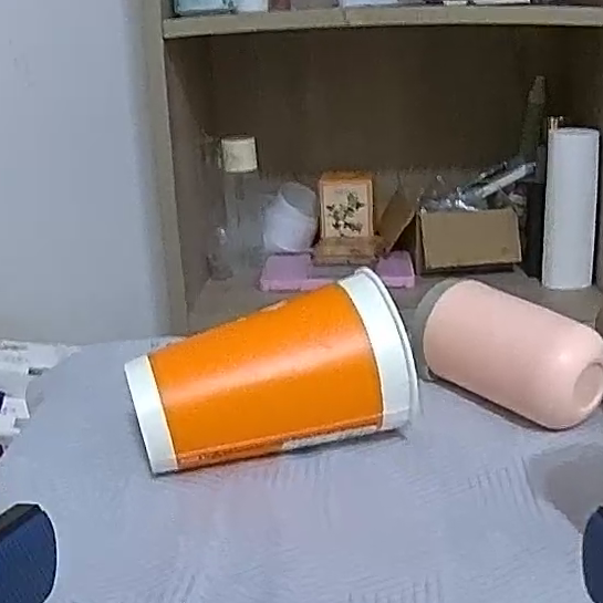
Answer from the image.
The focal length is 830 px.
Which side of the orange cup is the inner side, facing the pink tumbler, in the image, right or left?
right
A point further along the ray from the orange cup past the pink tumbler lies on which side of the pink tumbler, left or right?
right
